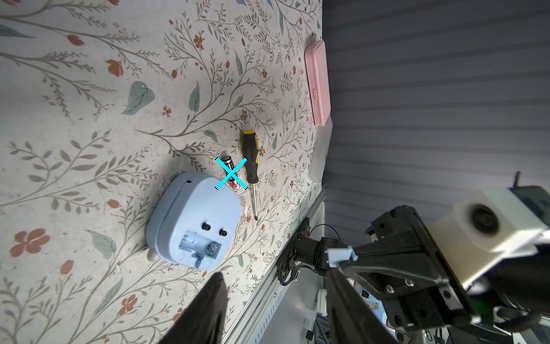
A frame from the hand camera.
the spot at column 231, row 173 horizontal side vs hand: left
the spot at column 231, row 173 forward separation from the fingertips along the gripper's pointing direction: 7.0 in
